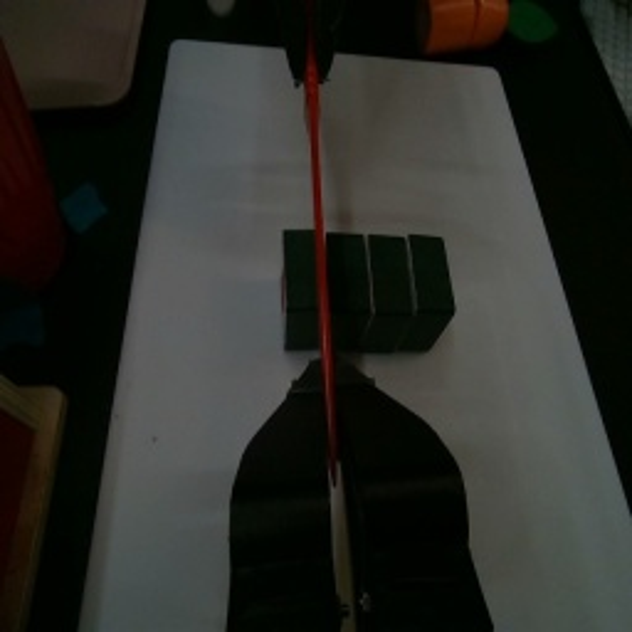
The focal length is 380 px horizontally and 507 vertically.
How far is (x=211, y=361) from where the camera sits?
0.673ft

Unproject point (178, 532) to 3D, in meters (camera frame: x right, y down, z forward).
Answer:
(-0.064, 0.073, 0.176)

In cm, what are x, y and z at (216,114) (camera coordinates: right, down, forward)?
(-7.1, -10.9, 26.6)

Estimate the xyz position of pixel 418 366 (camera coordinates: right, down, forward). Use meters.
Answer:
(0.057, 0.018, 0.213)

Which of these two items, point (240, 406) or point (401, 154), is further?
point (401, 154)

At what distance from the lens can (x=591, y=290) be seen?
0.797 feet

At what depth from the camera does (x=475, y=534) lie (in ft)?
0.609

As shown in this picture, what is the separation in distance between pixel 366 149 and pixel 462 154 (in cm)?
7.1

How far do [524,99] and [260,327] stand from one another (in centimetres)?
25.4

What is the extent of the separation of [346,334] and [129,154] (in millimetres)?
174

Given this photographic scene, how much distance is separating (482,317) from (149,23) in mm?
293

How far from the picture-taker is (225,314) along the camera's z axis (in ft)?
0.704

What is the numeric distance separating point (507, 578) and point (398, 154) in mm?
203

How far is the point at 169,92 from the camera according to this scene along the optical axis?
268mm

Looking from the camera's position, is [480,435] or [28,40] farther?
[28,40]

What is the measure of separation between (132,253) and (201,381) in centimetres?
7.6

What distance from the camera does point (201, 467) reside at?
0.186m

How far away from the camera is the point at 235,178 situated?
0.816 ft

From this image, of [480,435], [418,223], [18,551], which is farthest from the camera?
[418,223]

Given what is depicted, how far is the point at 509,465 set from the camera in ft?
0.653

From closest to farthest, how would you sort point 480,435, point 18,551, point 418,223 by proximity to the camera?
point 18,551 < point 480,435 < point 418,223

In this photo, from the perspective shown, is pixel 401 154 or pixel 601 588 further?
pixel 401 154

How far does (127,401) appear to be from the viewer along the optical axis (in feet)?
0.635
